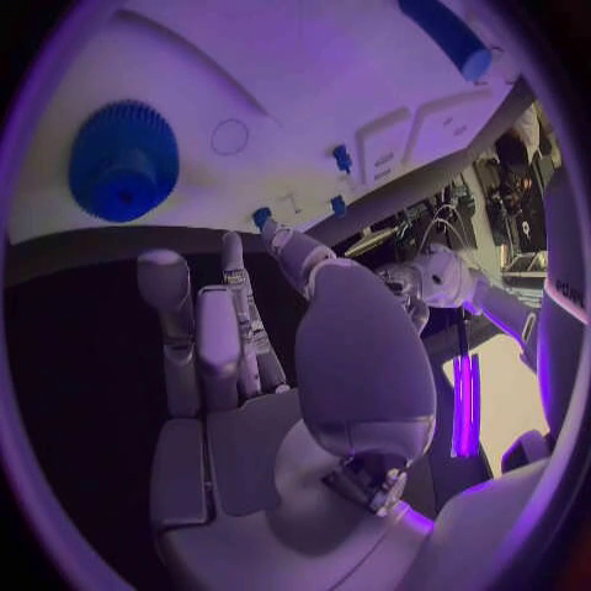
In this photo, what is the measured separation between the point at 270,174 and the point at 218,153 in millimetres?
53

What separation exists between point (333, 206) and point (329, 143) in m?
0.12

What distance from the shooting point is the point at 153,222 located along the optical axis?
107mm

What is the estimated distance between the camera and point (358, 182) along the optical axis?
0.673 ft

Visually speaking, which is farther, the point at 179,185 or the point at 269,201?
the point at 269,201

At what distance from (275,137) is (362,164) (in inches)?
4.52

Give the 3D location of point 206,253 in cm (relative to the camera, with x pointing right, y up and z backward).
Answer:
(-12.9, 5.2, -23.3)

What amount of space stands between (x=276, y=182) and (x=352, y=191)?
0.14 m

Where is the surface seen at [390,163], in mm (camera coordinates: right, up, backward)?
(127, 134, -162)

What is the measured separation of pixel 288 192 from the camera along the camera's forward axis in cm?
17.0

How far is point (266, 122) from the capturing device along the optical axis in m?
0.08

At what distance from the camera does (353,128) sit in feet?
0.34

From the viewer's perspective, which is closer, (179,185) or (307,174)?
(179,185)

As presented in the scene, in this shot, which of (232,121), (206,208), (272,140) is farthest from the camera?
(206,208)

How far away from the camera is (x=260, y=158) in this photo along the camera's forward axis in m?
0.11

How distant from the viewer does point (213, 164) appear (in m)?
0.09

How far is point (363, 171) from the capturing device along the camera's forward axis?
171 millimetres

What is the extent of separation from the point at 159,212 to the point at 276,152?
10.0 centimetres

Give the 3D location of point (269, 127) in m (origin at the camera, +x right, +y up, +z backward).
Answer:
(-0.013, 0.084, -0.084)

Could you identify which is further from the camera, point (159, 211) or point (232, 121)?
point (159, 211)

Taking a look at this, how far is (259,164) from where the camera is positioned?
0.368 ft

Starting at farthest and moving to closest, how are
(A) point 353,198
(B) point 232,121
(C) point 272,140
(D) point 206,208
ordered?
(A) point 353,198 > (D) point 206,208 > (C) point 272,140 > (B) point 232,121

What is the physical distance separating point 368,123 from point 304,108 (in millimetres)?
66
